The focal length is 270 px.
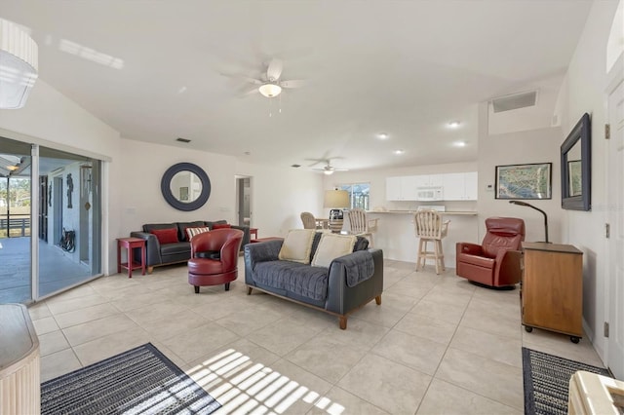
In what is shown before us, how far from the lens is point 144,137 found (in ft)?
16.3

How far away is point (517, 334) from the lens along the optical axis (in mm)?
2443

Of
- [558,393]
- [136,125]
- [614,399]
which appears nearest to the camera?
[614,399]

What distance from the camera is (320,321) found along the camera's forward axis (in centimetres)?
271

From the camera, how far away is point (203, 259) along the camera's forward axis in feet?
12.0

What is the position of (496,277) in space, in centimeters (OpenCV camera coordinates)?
(251, 95, 361)

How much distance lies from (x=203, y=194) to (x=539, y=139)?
6.25m

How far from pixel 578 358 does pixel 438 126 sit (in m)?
4.30

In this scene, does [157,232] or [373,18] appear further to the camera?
[157,232]

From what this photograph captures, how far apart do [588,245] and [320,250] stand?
8.35 feet

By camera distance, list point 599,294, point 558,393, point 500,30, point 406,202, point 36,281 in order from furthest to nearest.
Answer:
point 406,202
point 36,281
point 500,30
point 599,294
point 558,393

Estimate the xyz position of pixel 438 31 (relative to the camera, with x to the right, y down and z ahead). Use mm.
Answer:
(1274, -1776, 2688)

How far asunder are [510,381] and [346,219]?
14.2 feet

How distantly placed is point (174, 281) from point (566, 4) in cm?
560

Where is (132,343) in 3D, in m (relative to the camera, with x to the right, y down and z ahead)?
(-1.53, 1.15, 2.26)

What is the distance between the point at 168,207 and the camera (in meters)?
5.54

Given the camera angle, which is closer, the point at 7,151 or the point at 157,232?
the point at 7,151

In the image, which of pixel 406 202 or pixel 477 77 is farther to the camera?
pixel 406 202

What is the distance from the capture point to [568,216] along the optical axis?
10.7 feet

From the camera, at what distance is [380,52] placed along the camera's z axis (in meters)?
3.05

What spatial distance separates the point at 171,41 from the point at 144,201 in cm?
343

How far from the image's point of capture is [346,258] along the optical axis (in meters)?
2.63

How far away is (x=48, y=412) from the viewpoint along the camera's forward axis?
1503mm
